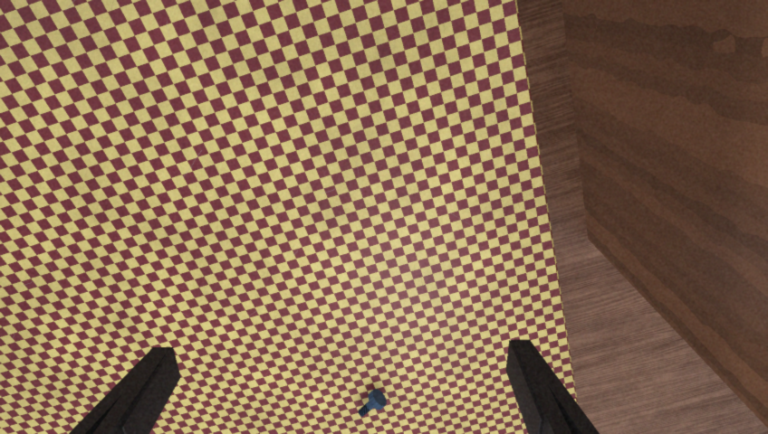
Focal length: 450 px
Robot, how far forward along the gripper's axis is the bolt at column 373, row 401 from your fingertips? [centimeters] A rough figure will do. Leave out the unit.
25
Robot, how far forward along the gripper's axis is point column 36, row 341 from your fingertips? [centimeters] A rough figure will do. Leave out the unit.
25
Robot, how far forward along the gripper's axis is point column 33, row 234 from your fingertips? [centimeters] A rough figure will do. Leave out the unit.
25
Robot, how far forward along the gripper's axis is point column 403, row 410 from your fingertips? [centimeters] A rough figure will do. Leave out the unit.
27
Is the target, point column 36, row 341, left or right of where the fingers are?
left
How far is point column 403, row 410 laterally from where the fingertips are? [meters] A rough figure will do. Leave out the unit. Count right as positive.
0.03
